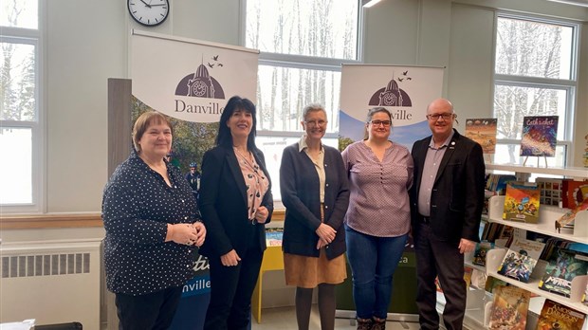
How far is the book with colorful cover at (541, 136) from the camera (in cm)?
238.1
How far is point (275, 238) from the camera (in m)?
3.305
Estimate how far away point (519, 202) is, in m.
2.479
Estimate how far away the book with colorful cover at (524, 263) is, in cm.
252.7
